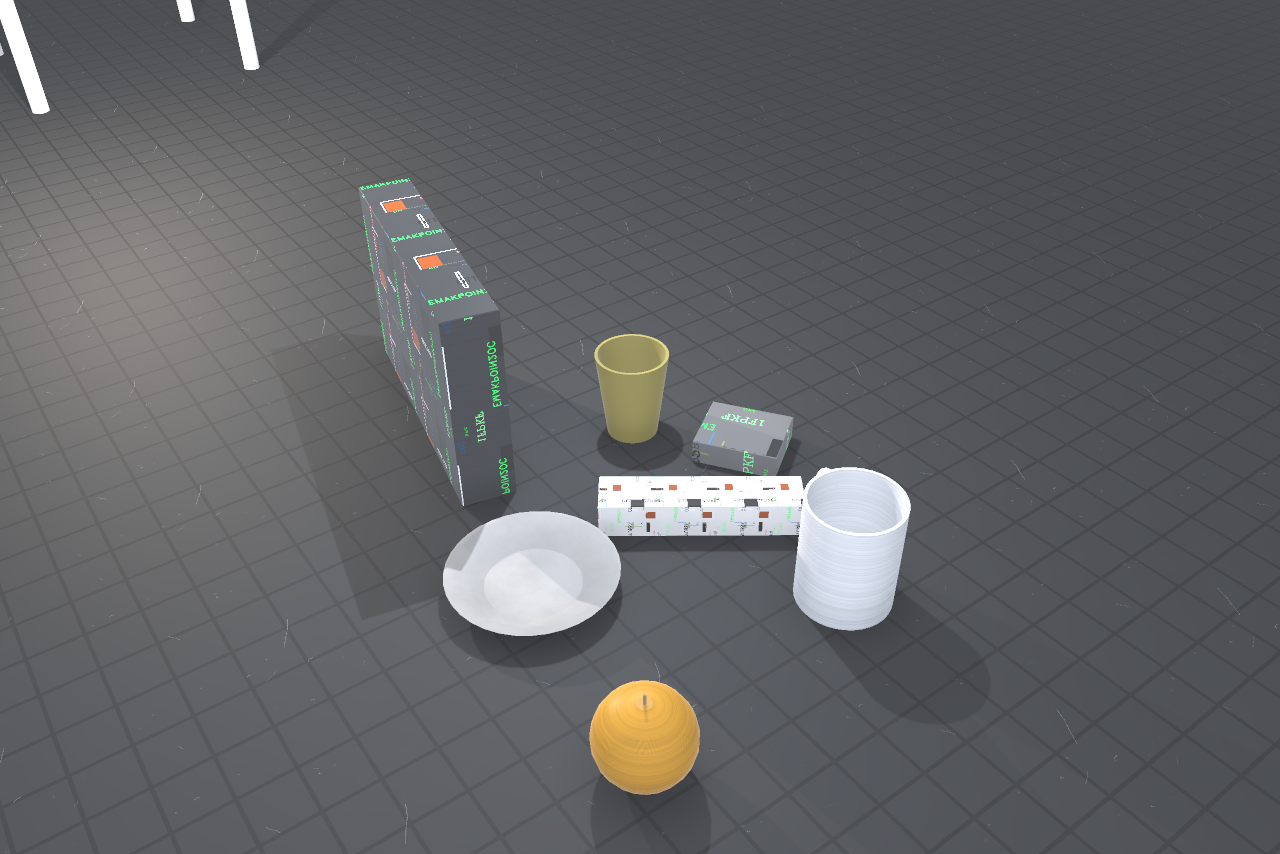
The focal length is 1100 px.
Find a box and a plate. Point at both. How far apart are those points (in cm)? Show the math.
Box: at (742, 439), depth ≈ 111.2 cm
Plate: at (531, 573), depth ≈ 99.0 cm
Offset across the image ≈ 23.4 cm
Depth offset = 111.2 - 99.0 = 12.2 cm
Distance = √(offset across the image² + depth offset²) = √(23.4² + 12.2²) = 26.4 cm
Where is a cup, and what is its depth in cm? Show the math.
Location: (632, 390)
Edges: (631, 334), (631, 442)
Size in the image = 442 - 334 = 108 px
Actual size ≈ 11.3 cm
Depth = focal length · actual size / size in the image = 1100 · 11.3 / 108 = 115.1 cm
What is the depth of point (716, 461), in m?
1.115
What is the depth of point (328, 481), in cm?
110.3
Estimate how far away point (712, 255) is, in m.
1.485
